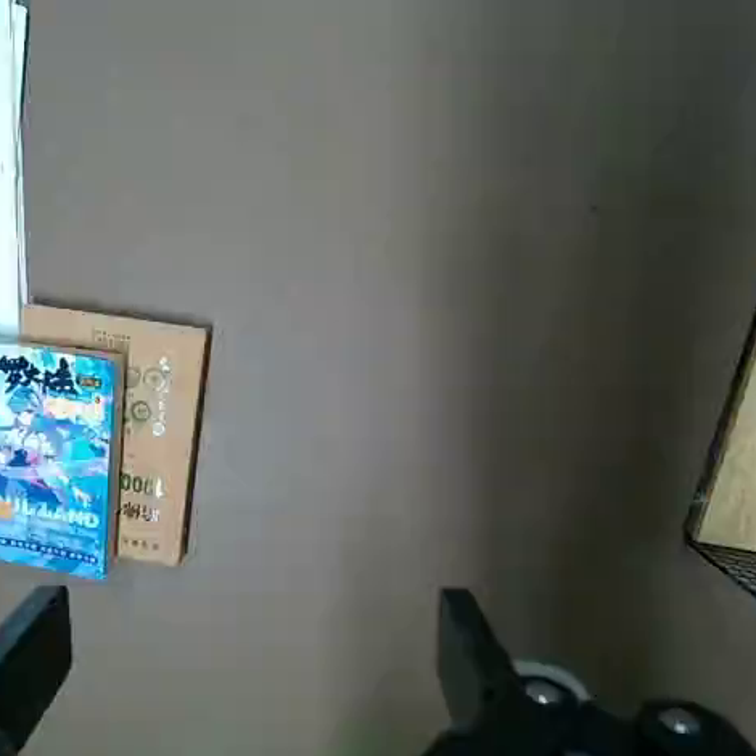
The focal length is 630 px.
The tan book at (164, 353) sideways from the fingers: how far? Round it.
Left: 11 cm.

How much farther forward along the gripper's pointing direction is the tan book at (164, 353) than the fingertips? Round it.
41 cm.

